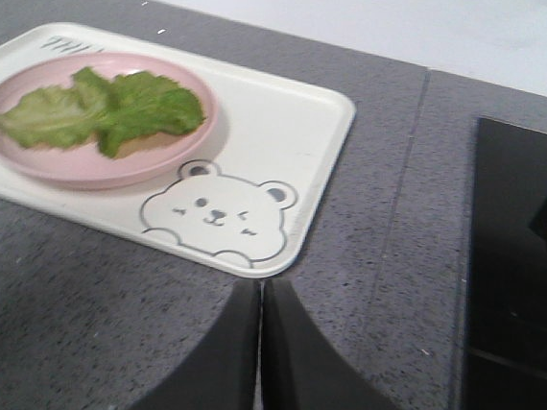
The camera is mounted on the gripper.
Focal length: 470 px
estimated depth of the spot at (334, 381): 8 cm
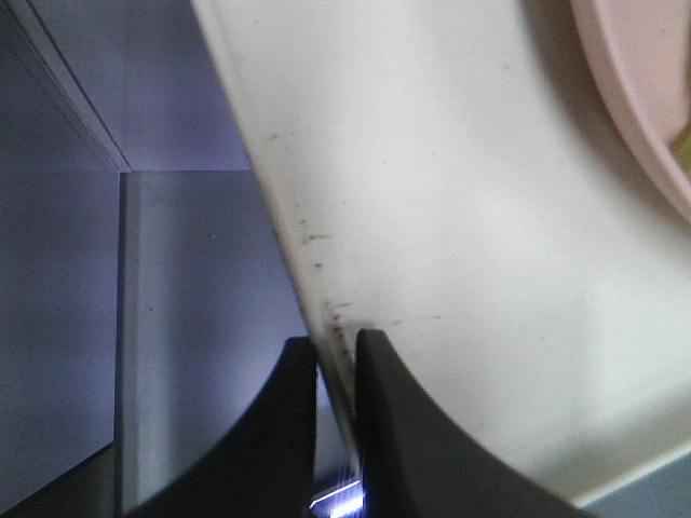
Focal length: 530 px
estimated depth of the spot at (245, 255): 99 cm
